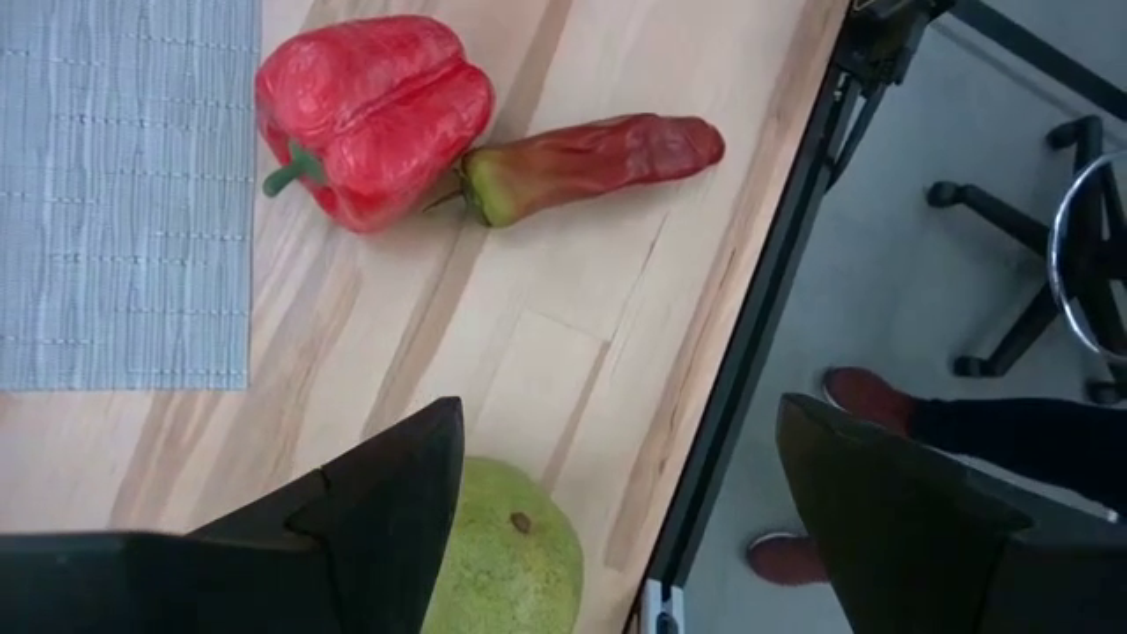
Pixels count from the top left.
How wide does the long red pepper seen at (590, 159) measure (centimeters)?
3.1 cm
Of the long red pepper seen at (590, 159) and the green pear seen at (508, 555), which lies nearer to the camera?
The green pear
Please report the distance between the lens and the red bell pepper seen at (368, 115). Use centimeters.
19.6 cm
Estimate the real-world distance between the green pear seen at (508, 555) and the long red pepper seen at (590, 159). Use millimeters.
157 mm
